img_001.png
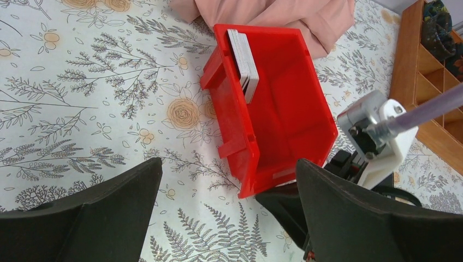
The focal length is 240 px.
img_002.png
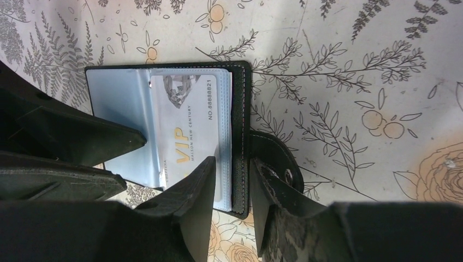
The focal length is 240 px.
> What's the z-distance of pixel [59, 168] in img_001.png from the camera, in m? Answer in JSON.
{"answer_m": 0.216}
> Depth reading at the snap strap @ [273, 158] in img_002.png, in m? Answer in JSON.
{"answer_m": 0.140}
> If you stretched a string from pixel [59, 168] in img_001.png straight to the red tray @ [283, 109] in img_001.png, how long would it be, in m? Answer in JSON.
{"answer_m": 0.269}
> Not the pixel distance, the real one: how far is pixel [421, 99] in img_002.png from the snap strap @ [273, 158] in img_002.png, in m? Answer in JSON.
{"answer_m": 0.076}
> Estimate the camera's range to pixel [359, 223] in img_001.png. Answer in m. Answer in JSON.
{"answer_m": 0.077}
